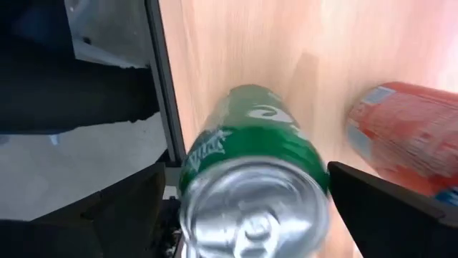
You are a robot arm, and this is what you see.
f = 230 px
Operator: Are my finger tips less than 4 centimetres off from the orange can located at (403, 119)?
Robot: No
Operator: Tell me the gap between the fingertips and the silver can located at (255, 212). A rough figure will do. Reply in plain English.
Robot: Estimated at 3 centimetres.
